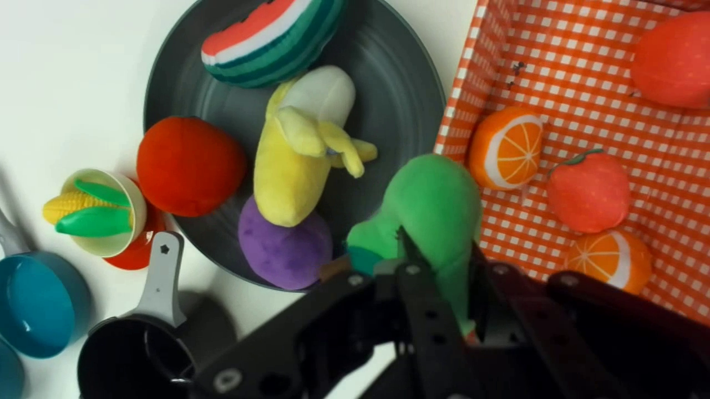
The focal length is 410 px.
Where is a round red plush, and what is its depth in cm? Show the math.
Location: (191, 167)
Edges: (166, 211), (210, 124)
Span in the image = √((210 - 166)² + (211 - 124)²) = 97 px
Real span ≈ 7.6 cm
Depth = focal length × real span / span in the image = 410 × 7.6 / 97 = 32.1 cm
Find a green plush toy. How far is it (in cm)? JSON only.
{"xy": [432, 198], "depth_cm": 15.2}
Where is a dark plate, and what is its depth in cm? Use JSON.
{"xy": [375, 49], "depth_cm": 31.6}
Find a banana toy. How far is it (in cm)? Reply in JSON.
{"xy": [307, 146], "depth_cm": 25.0}
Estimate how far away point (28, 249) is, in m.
0.44
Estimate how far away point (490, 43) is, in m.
0.24
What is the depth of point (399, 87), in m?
0.32
